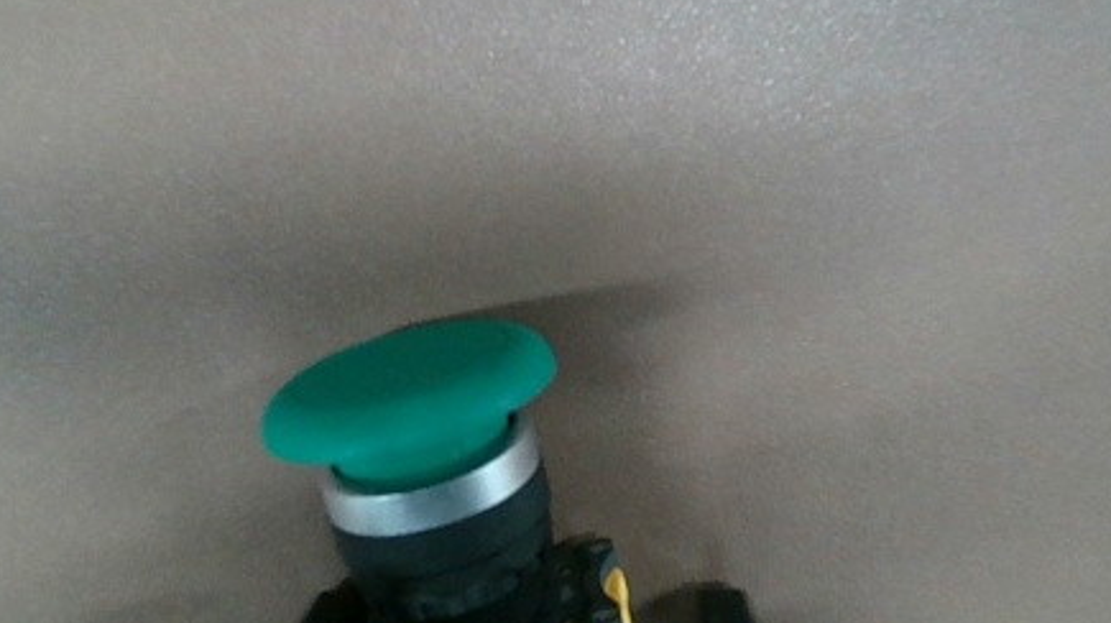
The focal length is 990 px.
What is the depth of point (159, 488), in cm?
15.1
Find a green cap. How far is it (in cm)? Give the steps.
Pixel: (412, 407)
Edge pixels: (279, 458), (551, 356)
Span in pixels = √((551 − 279)² + (458 − 356)²) = 290 px
True span ≈ 3.9 cm
Depth = focal length × true span / span in pixels = 990 × 3.9 / 290 = 13.3 cm
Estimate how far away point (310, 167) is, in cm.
14.3
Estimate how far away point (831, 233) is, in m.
0.15
